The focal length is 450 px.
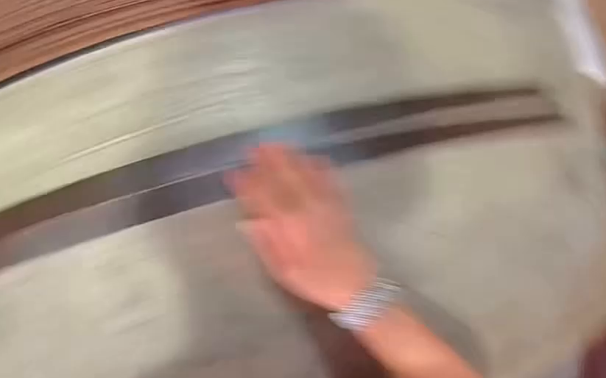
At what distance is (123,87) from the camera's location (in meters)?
0.432

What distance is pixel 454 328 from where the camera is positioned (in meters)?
0.523

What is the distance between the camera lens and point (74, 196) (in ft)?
1.365

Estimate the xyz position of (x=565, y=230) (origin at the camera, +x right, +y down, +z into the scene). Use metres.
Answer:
(0.400, 0.032, 0.598)

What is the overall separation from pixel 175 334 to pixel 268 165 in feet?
0.642

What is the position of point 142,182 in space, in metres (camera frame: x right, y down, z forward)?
(-0.162, -0.009, 0.444)

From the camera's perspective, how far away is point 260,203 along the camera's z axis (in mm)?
440

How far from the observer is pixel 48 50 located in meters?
0.397

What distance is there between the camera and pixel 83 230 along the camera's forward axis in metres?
0.416

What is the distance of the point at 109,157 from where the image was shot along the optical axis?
42.7cm

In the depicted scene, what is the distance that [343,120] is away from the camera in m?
0.512

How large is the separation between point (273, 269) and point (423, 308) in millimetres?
191

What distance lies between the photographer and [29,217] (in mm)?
395

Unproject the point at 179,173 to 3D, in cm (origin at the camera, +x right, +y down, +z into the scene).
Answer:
(-12.5, -1.7, 45.1)
